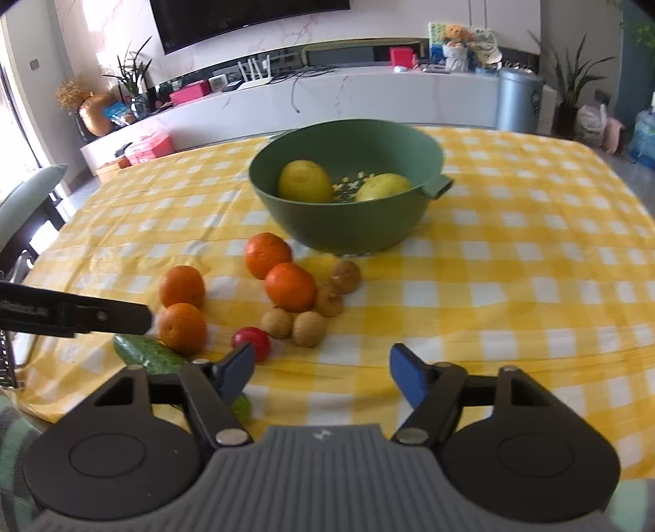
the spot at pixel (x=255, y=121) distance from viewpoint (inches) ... 64.8
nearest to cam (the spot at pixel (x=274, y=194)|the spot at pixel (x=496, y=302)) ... spot at pixel (x=496, y=302)
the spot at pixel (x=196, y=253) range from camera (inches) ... 13.4
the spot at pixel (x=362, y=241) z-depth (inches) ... 10.5
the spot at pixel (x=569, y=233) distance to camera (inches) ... 10.9
